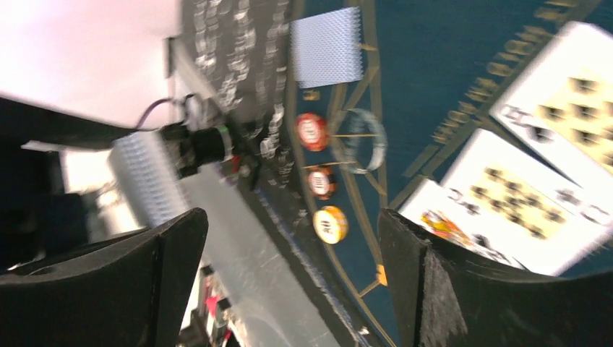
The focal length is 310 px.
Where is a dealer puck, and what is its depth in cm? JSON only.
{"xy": [328, 218], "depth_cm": 35.9}
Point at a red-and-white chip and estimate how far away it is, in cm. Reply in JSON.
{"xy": [309, 123], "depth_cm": 34.4}
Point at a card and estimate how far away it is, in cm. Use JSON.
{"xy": [556, 216], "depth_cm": 19.0}
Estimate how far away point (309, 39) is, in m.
0.330
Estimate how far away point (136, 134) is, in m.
0.186
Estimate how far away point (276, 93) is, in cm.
41.0
